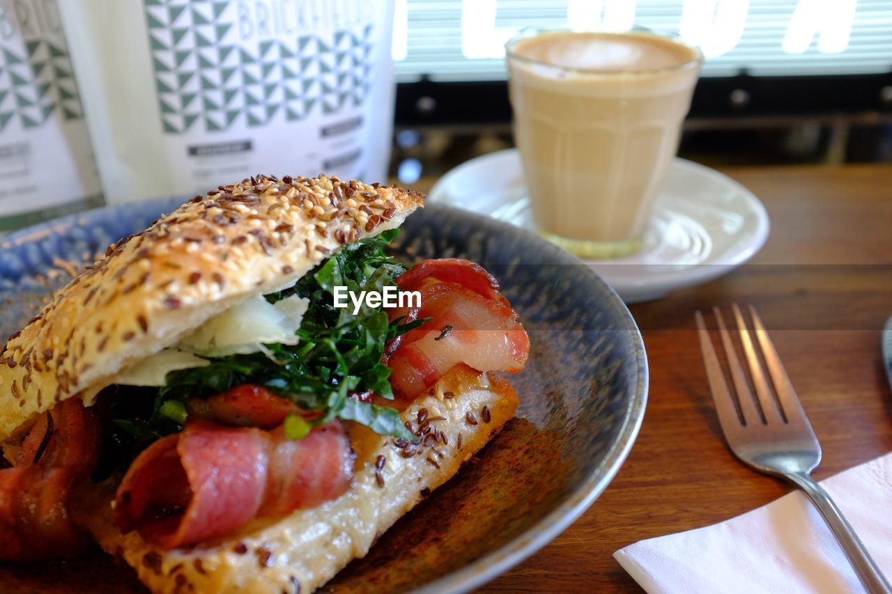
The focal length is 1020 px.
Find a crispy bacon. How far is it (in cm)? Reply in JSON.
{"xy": [228, 480], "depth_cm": 23.7}
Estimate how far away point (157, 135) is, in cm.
42.0
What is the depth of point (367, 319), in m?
0.28
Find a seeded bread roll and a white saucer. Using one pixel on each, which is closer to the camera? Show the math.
Seeded bread roll: pixel (338, 518), depth ≈ 24.9 cm
White saucer: pixel (672, 237), depth ≈ 44.8 cm
Depths: 24.9 < 44.8
Closer: seeded bread roll
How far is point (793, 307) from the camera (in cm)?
39.5
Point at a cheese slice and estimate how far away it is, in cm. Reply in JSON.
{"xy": [220, 340], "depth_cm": 25.5}
